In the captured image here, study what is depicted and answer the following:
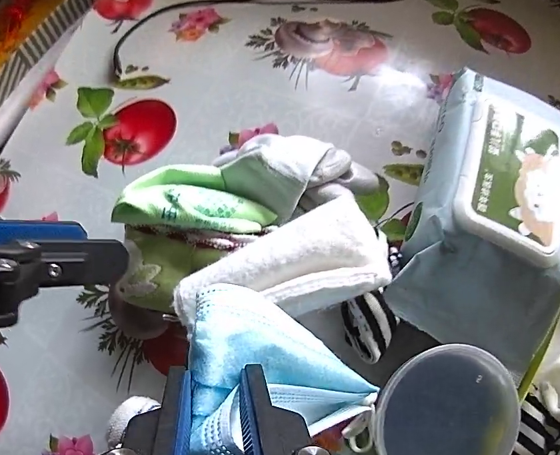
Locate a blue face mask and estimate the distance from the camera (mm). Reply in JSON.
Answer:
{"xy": [245, 353], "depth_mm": 136}

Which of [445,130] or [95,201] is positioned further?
[95,201]

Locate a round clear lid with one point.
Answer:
(445, 416)

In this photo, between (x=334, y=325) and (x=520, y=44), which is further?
(x=520, y=44)

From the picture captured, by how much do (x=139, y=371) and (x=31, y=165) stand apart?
21.8cm

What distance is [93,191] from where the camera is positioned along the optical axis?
0.296 meters

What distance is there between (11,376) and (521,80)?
1.580ft

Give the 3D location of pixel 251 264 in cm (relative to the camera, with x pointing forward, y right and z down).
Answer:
(19.5, -1.3, 1.8)

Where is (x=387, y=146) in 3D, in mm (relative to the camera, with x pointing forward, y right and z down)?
(282, 77, -58)

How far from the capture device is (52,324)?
25.5 centimetres

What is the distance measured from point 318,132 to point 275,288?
14.5 cm

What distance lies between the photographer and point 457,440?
0.504 feet

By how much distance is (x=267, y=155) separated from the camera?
0.751 feet

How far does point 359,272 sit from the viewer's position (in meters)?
0.185

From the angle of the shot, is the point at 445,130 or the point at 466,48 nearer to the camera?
the point at 445,130

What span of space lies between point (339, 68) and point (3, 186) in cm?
31.5

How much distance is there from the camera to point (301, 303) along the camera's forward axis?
0.186m

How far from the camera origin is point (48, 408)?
0.229 m

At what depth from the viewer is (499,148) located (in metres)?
0.198
